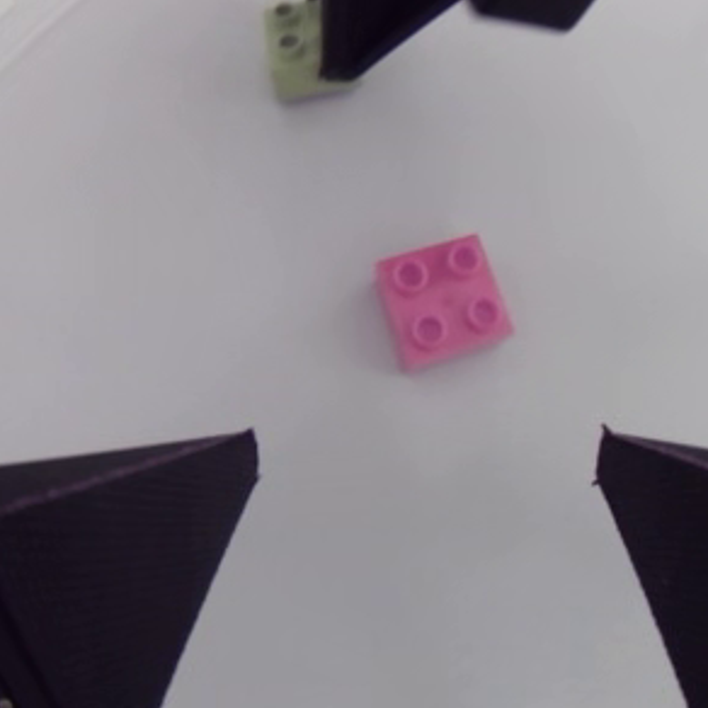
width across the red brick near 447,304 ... 33 millimeters
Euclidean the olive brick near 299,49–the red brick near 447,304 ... 100 millimeters
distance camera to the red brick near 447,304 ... 154 millimeters
